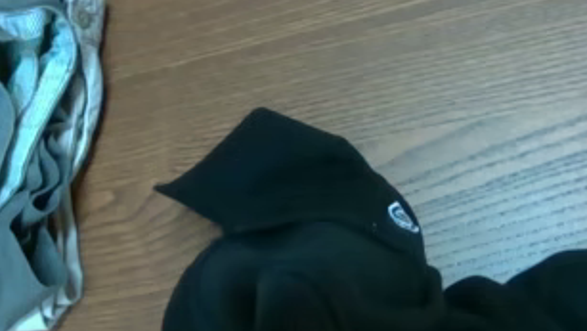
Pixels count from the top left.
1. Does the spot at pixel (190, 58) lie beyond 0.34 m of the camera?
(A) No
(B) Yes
(B) Yes
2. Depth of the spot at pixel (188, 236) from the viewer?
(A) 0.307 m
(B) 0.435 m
(B) 0.435 m
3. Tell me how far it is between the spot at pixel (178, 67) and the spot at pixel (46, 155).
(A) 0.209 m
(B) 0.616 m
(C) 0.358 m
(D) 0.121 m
(D) 0.121 m
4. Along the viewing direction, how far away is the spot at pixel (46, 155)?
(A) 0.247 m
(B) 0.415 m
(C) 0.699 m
(B) 0.415 m
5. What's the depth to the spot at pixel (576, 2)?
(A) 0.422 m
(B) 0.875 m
(A) 0.422 m
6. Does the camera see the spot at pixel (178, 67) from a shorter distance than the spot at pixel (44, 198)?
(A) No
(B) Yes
(A) No
